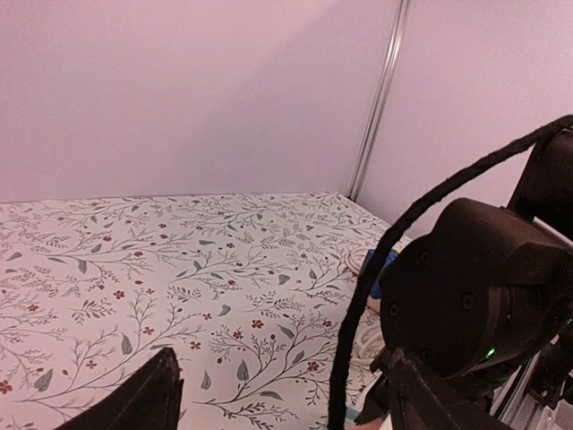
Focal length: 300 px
**Tell me how far into the scene the point at (x=115, y=232) sits, measured from the camera.
[A] 50 centimeters
[B] 81 centimeters
[C] 20 centimeters
[D] 31 centimeters**
A

**How far is the point at (x=467, y=387) located from the point at (x=177, y=386)?
[A] 16 centimeters
[B] 9 centimeters**
A

**How far back from the lens is the point at (x=462, y=279)?
[A] 39 centimeters
[B] 19 centimeters
[C] 9 centimeters
[D] 4 centimeters**
C

**Find the depth of the point at (x=177, y=386).
[A] 4 centimeters
[B] 9 centimeters
[C] 6 centimeters**
B

**Is the point at (x=337, y=150) less than 200 centimeters away from where the picture was taken?
[A] Yes
[B] No**
A

